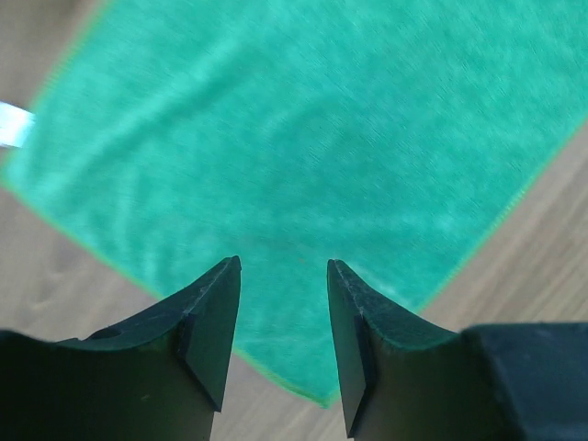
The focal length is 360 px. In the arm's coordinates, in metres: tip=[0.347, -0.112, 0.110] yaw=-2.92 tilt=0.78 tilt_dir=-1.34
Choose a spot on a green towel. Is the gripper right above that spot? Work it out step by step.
Green towel: at (290, 135)
Spot straight below the gripper: (289, 234)
Offset right in the picture ≈ 0.001 m
Offset up in the picture ≈ 0.065 m
Picture right, in the arm's axes = (cos(yaw), sin(yaw)) = (cos(-2.92), sin(-2.92)) = (-0.976, -0.220)
Picture up, in the arm's axes = (-sin(yaw), cos(yaw)) = (0.220, -0.976)
Move = offset right × picture right + offset up × picture up = 0.001 × (-0.976, -0.220) + 0.065 × (0.220, -0.976) = (0.013, -0.064) m
Target = tip + move = (0.347, -0.112) + (0.013, -0.064) = (0.360, -0.176) m
Length of the move = √(0.013² + (-0.064)²) = 0.065 m
Lined up (within 0.02 m)? 0.065 ≥ 0.02, so no
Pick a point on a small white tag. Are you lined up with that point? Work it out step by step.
Small white tag: at (16, 121)
Spot straight below the gripper: (289, 234)
Offset right in the picture ≈ -0.176 m
Offset up in the picture ≈ 0.075 m
Picture right, in the arm's axes = (cos(yaw), sin(yaw)) = (cos(-2.92), sin(-2.92)) = (-0.976, -0.220)
Picture up, in the arm's axes = (-sin(yaw), cos(yaw)) = (0.220, -0.976)
Move = offset right × picture right + offset up × picture up = -0.176 × (-0.976, -0.220) + 0.075 × (0.220, -0.976) = (0.188, -0.034) m
Target = tip + move = (0.347, -0.112) + (0.188, -0.034) = (0.535, -0.146) m
Length of the move = √(0.188² + (-0.034)²) = 0.191 m
Lined up (within 0.02 m)? 0.191 ≥ 0.02, so no
